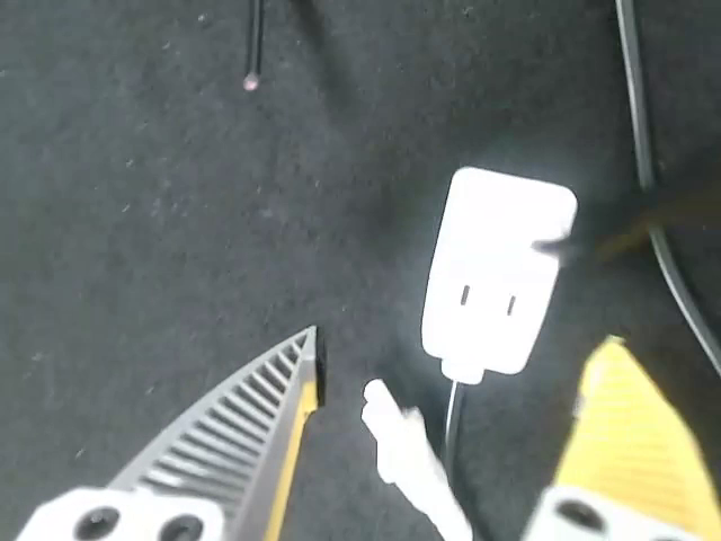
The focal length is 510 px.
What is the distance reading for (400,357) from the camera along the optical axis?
0.510ft

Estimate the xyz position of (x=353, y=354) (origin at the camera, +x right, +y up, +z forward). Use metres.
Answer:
(0.002, -0.028, 0.158)

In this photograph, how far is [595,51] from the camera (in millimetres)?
136

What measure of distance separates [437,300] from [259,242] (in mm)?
58

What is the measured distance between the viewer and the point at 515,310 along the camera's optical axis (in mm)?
131

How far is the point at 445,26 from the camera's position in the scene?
14.1 cm

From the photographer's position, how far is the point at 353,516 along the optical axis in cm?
16.6

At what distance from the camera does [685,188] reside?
0.136 meters

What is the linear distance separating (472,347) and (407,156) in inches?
2.23

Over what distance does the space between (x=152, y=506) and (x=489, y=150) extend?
118 mm

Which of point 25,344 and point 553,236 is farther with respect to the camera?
point 25,344

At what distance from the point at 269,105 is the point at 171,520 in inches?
4.55

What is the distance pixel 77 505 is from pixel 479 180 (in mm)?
106

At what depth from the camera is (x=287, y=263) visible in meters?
0.158

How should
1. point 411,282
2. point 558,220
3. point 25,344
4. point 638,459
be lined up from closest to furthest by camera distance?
point 638,459, point 558,220, point 411,282, point 25,344

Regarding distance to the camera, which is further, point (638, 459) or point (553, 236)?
point (553, 236)

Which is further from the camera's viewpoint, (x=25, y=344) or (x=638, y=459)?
(x=25, y=344)

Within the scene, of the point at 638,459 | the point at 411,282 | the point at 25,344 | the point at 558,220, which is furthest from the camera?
the point at 25,344

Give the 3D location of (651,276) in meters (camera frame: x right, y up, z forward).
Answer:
(0.083, -0.003, 0.141)

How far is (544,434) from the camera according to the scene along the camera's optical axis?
15.1cm

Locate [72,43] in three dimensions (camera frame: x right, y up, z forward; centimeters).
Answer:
(-8.6, 6.9, 16.0)

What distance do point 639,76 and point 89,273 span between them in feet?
0.569

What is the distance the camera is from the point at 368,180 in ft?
0.492
